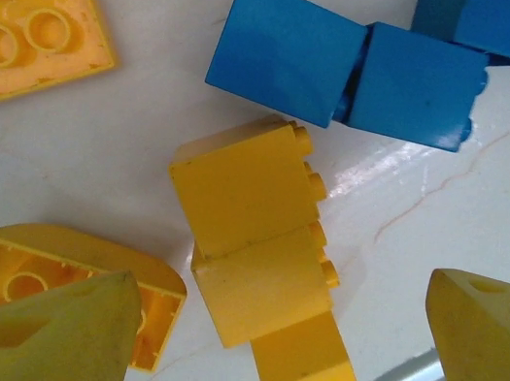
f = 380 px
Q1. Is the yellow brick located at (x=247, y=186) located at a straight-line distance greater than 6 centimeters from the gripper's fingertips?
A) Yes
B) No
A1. B

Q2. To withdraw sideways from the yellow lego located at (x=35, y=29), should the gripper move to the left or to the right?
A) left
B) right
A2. B

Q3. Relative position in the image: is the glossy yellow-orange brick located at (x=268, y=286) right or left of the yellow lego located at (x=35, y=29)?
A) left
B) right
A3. B

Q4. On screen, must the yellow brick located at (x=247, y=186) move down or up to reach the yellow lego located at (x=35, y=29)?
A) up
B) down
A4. A

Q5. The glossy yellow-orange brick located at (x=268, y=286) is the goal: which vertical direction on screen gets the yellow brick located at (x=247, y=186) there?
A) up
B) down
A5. B

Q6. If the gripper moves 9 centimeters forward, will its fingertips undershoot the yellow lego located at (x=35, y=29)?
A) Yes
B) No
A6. B

